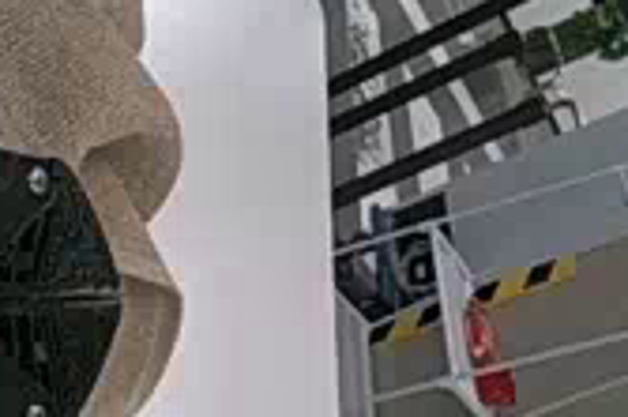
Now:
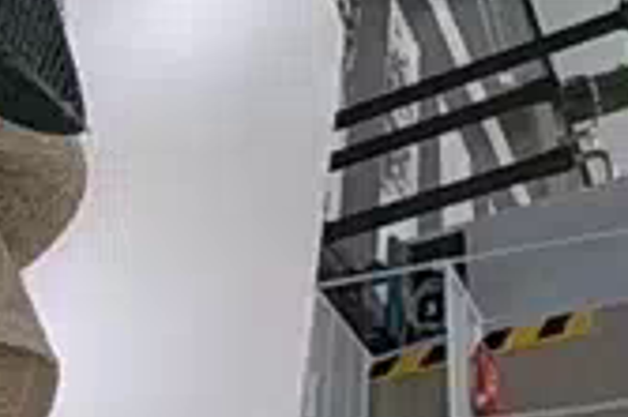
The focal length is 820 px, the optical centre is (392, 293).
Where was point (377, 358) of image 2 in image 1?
[375, 325]
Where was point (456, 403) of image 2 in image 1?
[456, 357]
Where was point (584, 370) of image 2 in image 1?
[574, 312]
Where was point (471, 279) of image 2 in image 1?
[456, 238]
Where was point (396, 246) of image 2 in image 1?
[379, 214]
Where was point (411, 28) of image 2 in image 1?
out of view
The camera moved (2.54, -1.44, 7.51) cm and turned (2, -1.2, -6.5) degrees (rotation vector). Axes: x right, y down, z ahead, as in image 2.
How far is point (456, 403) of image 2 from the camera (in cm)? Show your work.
In image 1: (456, 357)
Lens distortion: small
Corrected for the turn = (456, 357) rotated by (-2, 1.2, 6.5) degrees = (464, 394)
Shift in y = 394 - 403 = -9 px, too small to triangulate
Depth ~ 201.8 cm
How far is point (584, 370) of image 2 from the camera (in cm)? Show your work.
In image 1: (574, 312)
Lens distortion: small
Corrected for the turn = (574, 312) rotated by (-2, 1.2, 6.5) degrees = (587, 362)
Shift in y = 362 - 370 = -8 px, too small to triangulate
Depth ~ 231.7 cm
